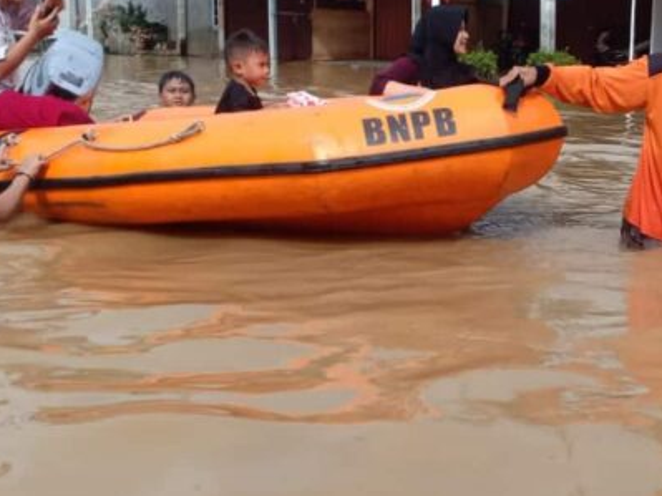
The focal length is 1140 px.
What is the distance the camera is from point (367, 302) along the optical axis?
12.1ft

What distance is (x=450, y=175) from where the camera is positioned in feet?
14.1

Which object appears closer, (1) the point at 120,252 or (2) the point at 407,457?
(2) the point at 407,457

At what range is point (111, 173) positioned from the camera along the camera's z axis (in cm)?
470

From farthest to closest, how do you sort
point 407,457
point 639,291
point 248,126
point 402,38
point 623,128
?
point 402,38
point 623,128
point 248,126
point 639,291
point 407,457

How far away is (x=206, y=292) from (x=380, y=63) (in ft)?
47.5

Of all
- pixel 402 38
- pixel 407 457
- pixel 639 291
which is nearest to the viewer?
pixel 407 457

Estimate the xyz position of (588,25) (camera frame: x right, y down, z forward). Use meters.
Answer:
(3.95, -3.43, 17.25)

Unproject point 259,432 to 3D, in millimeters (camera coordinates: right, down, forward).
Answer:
(-156, 404, 2521)

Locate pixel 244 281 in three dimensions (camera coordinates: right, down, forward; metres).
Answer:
(-0.30, 0.12, 4.01)

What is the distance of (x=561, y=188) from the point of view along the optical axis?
20.4 ft

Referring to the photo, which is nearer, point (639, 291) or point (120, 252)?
point (639, 291)

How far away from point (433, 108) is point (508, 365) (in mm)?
1561

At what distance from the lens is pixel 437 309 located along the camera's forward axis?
357cm

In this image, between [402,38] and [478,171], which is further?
[402,38]

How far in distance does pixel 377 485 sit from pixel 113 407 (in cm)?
75

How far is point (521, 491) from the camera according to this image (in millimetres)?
2218

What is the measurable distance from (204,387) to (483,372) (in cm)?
71

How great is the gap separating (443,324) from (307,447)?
1049mm

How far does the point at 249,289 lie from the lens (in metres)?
3.89

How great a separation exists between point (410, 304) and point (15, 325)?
1.20 m

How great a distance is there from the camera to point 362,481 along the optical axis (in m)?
2.28

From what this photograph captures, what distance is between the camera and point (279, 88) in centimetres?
1349
